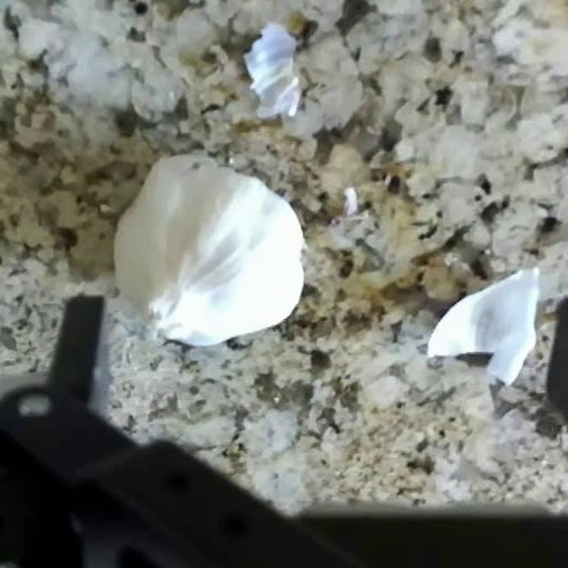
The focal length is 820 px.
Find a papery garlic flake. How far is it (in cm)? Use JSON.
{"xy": [485, 328], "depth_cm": 28.1}
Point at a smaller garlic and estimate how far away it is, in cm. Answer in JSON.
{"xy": [272, 50], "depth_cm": 24.4}
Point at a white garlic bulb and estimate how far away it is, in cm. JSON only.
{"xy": [207, 233], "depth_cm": 23.7}
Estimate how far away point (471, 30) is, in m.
0.240
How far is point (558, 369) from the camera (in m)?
0.158
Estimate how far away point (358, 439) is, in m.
0.314
